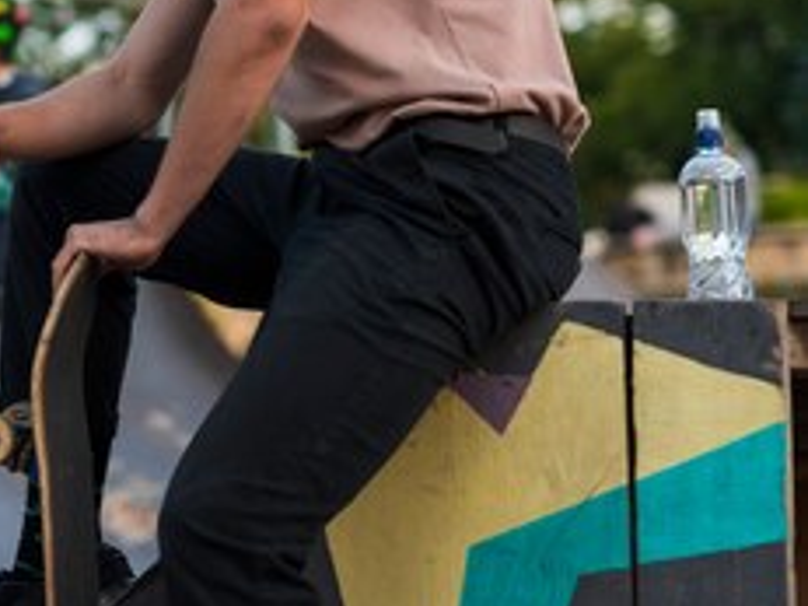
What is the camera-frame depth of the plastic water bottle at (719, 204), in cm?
429.7
